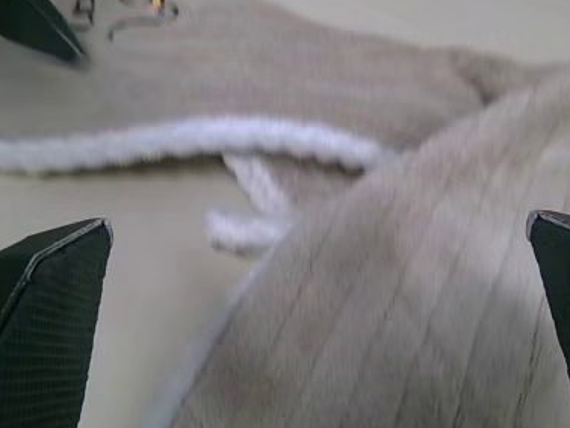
The distance from the camera to point (67, 322) comes out to 8 centimetres.
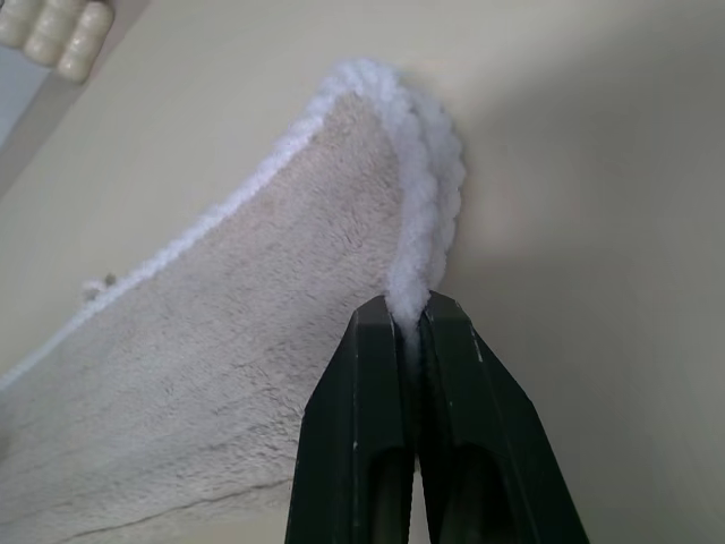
The distance from the camera to point (400, 379) comes out to 7 centimetres.
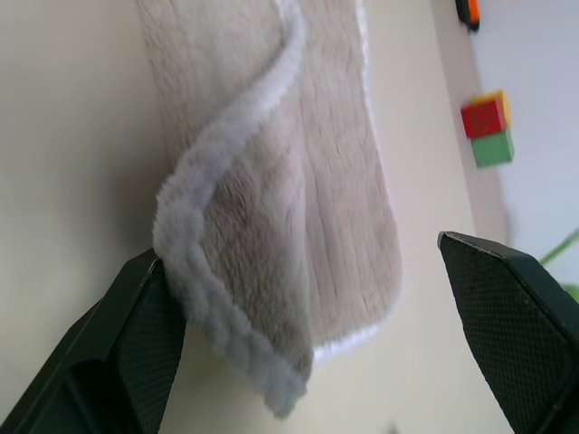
The distance from the camera to point (500, 135) comes out to 43 centimetres.
